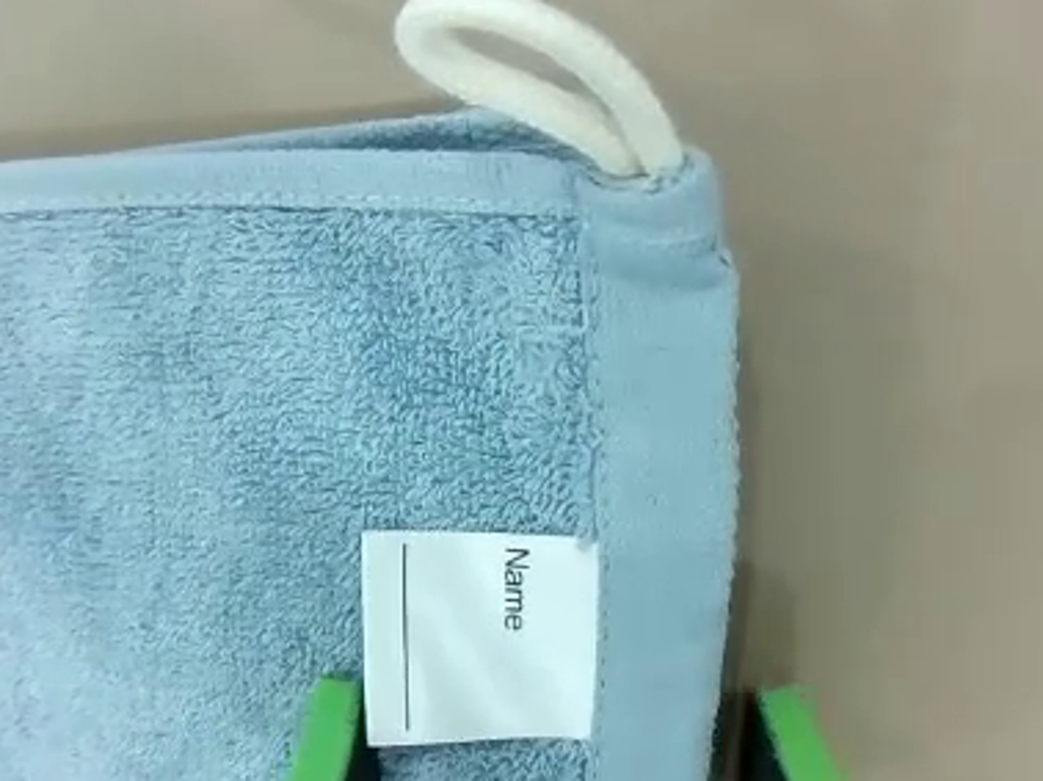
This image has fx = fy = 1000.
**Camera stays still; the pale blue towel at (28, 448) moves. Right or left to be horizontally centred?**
right

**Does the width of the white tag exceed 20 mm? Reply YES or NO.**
YES

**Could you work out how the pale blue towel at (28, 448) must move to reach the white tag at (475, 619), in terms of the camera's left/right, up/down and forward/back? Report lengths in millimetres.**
right 73; down 24; back 8

